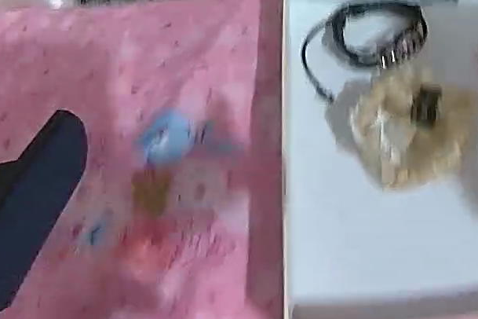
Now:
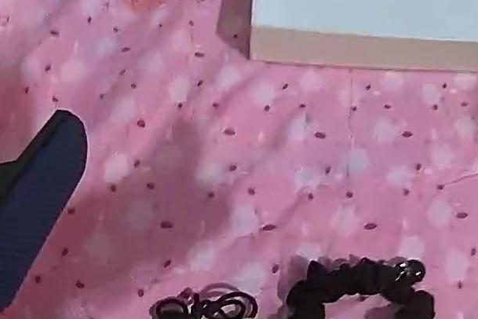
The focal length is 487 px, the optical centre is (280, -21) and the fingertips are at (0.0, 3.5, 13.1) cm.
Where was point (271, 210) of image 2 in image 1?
out of view
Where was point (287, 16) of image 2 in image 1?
[334, 278]
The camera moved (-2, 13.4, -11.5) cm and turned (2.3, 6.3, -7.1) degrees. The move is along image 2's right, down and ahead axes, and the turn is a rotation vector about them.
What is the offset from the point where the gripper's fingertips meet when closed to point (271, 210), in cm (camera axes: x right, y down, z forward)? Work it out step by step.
Same point in image 1: out of view, so can't triangulate
Depth ~ 22.5 cm
Right of the camera ~ -0.4 cm
Down from the camera ~ 11.6 cm
Offset = (right, down, depth) - fingertips = (-0.4, 11.6, 22.5) - (0.0, 3.5, 13.1) = (-0.4, 8.1, 9.4) cm
If I closed now, would that point be between the fingertips? no
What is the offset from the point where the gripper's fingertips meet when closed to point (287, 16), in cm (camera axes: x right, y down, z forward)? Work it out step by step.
Same point in image 1: (334, 278)
Lens distortion: too large to triangulate
Depth ~ 33.4 cm
Right of the camera = (x - centre x) * depth / focal length = (287 - 280) * 33.4 / 487 = 0.5 cm
Down from the camera = (y - centre y) * depth / focal length = (16 - (-21)) * 33.4 / 487 = 2.5 cm
Offset = (right, down, depth) - fingertips = (0.5, 2.5, 33.4) - (0.0, 3.5, 13.1) = (0.5, -1.0, 20.3) cm
If I closed now, would that point be between the fingertips? no
